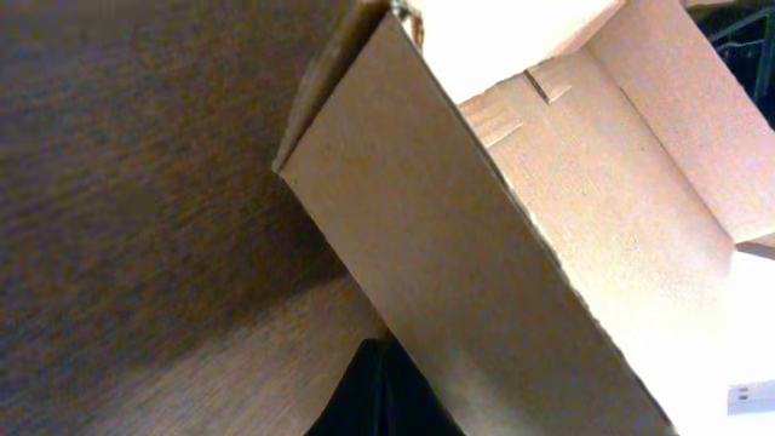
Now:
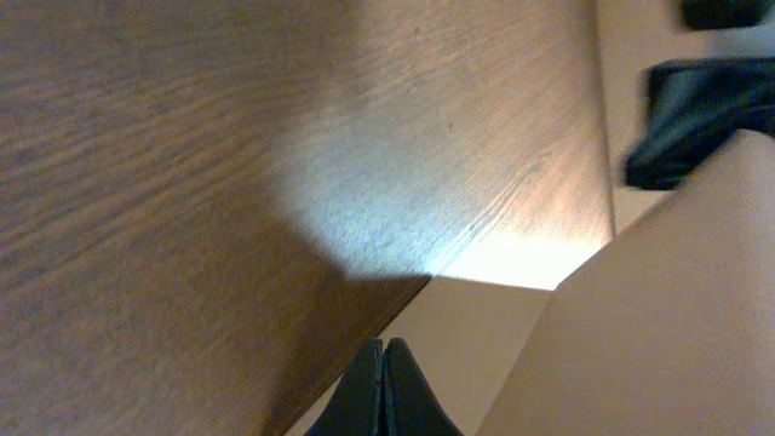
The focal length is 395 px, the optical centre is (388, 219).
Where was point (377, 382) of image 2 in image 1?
on the gripper
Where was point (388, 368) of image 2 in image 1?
on the gripper
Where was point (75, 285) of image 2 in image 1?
[79, 32]
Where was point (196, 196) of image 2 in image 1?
out of view
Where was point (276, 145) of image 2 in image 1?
out of view
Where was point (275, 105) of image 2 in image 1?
out of view
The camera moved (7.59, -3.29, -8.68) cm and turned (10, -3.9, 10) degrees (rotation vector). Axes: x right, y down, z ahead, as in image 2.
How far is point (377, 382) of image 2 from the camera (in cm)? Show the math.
Match in image 1: it moves with the camera, so can't triangulate
Depth ≈ 7.2 cm
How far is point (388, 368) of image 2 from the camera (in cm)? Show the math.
Match in image 1: it moves with the camera, so can't triangulate
Depth ≈ 7.6 cm
